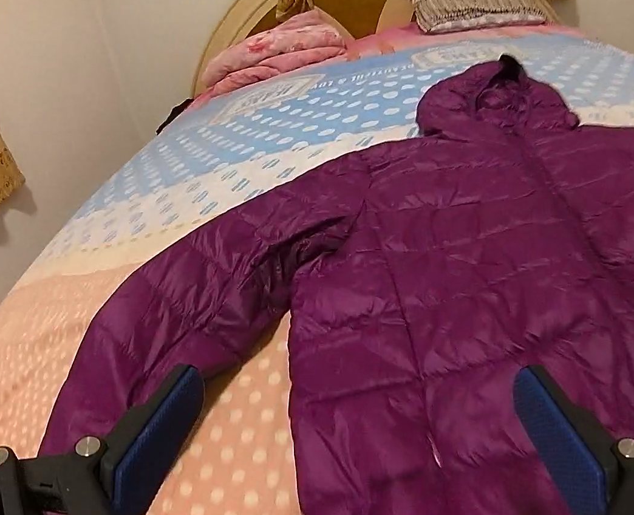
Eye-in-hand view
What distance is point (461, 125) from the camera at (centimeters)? About 40.6 centimeters from the camera.
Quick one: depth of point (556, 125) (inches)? 14.0 inches from the camera.
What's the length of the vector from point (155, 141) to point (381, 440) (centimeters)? ~112.4 centimeters
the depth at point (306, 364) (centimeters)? Estimated at 21.9 centimeters.
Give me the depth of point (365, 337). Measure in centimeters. Approximately 21.8 centimeters.
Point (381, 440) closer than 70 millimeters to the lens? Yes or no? No.
